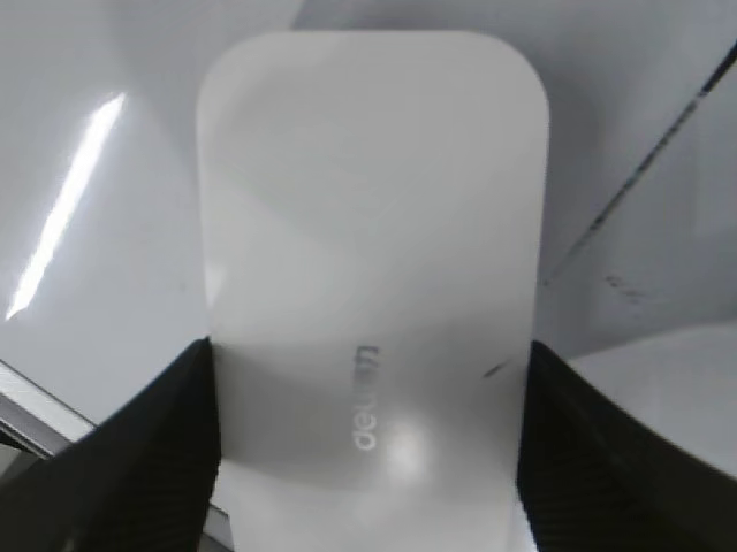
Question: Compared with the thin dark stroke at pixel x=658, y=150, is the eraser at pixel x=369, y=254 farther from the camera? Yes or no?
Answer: No.

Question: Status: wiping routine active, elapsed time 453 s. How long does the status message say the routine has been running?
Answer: The status message says it has been running for 453 s.

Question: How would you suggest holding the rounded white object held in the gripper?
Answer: Grip it firmly by its sides

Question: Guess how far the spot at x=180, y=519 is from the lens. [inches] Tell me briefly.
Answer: Roughly 3.5 inches.

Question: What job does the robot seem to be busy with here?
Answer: Probably wiping marks off a board

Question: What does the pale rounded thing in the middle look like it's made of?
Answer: It looks like it is made of smooth, glossy plastic.

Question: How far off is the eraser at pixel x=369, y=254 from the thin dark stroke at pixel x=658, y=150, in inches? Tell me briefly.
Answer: They're about 2.9 inches apart.

